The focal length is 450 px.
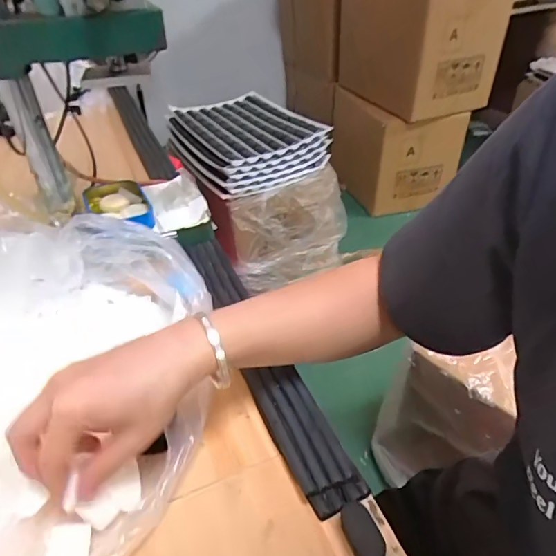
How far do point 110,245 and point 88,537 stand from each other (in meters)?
0.251

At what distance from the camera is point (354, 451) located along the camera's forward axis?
3.822 feet

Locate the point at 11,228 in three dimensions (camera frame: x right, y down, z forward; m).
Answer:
(-0.281, -0.052, 0.477)

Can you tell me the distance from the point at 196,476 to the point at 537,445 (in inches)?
9.00

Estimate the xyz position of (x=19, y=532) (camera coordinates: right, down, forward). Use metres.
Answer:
(-0.167, 0.164, 0.293)

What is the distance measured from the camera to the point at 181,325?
312 millimetres

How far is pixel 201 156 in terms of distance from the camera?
1.189 m

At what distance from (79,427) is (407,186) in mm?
2017

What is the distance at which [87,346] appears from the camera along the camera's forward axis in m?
0.494

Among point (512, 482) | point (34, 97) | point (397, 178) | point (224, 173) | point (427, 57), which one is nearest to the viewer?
point (512, 482)

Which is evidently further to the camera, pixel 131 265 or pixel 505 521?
pixel 131 265

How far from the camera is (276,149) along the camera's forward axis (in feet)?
4.214

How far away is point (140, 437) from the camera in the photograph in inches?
11.31

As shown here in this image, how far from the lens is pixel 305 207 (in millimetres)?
1357

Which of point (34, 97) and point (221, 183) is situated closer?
point (34, 97)

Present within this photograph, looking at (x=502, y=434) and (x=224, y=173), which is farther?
(x=224, y=173)

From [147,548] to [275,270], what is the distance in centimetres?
114.5

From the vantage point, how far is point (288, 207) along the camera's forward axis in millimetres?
1341

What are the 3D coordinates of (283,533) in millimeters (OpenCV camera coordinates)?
(3, 170, 301)

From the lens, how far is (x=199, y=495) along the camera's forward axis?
32.4 cm

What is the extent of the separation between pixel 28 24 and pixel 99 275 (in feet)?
0.755

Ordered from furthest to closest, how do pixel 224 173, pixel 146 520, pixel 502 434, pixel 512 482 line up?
1. pixel 224 173
2. pixel 502 434
3. pixel 512 482
4. pixel 146 520

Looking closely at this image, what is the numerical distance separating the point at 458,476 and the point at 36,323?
447mm
